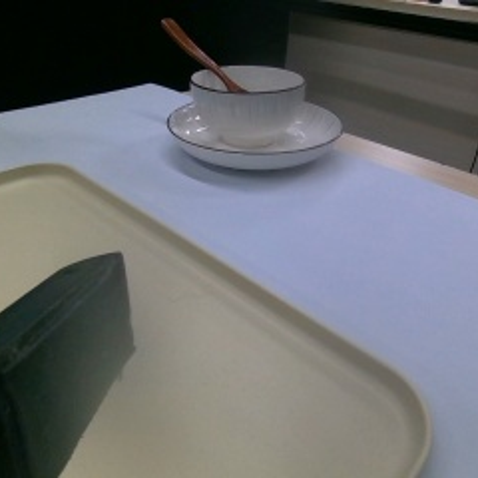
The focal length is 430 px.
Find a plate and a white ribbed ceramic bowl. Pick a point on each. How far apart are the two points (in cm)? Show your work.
Plate: pixel (220, 154), depth ≈ 38.3 cm
White ribbed ceramic bowl: pixel (249, 116), depth ≈ 39.9 cm
Offset in the image plane ≈ 4.5 cm
Depth offset = 39.9 - 38.3 = 1.6 cm
Distance = sqrt(offset in the image plane^2 + depth offset^2) = sqrt(4.5^2 + 1.6^2) = 4.8 cm
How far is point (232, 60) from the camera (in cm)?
116.4
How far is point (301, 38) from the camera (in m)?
1.58
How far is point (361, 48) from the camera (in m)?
1.48
